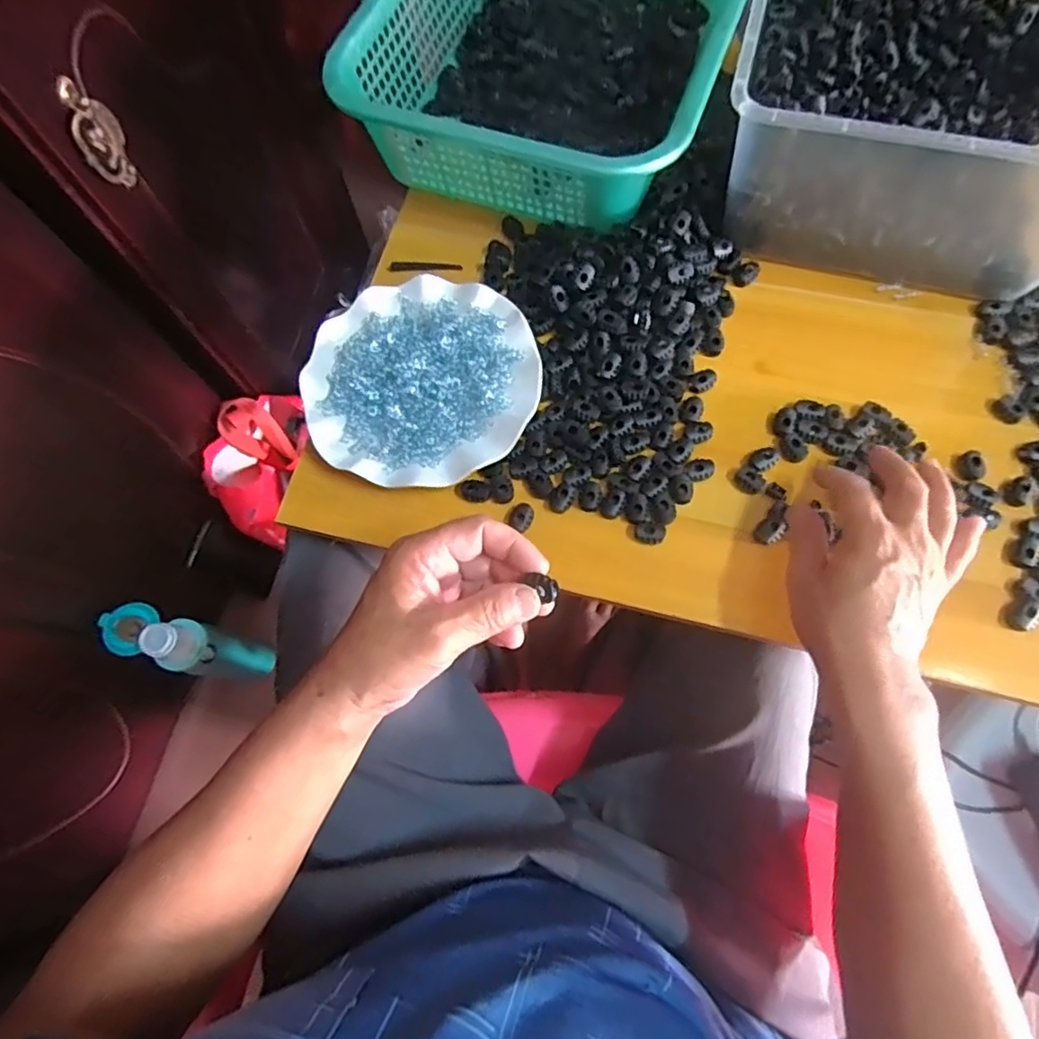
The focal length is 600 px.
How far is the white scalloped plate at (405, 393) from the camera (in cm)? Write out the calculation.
Endpoints: (298, 381), (542, 381)
Actual span ≈ 19.5 cm
Apparent span = 542 − 298 = 244 px
Depth = focal length × actual span ÷ apparent span = 600 × 19.5 ÷ 244 = 48.0 cm
